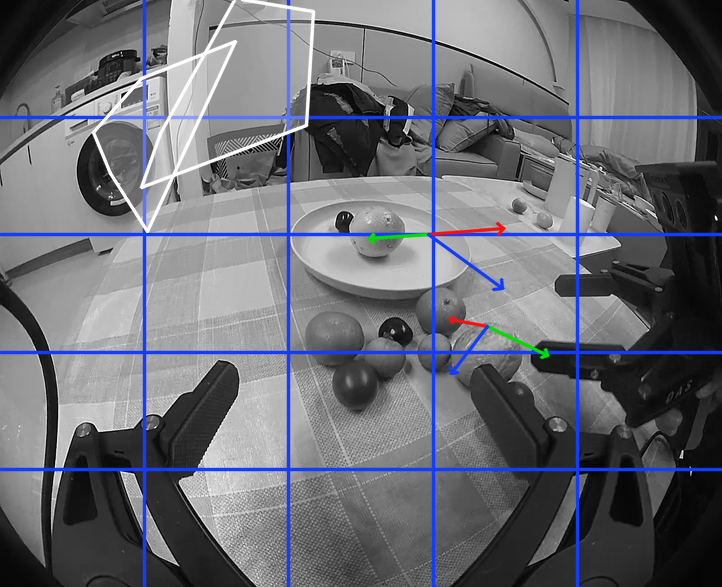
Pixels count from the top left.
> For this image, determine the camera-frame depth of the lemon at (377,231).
Around 10.8 inches
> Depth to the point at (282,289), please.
Around 10.1 inches
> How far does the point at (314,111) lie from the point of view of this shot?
Around 38.5 inches
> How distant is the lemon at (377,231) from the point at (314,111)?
Around 38.7 inches
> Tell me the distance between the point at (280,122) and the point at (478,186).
Around 52.5 inches
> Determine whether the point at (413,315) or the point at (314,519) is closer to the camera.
The point at (314,519)
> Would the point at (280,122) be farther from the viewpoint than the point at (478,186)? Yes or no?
Yes
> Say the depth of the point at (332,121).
Around 38.1 inches
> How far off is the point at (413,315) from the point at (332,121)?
Around 39.3 inches
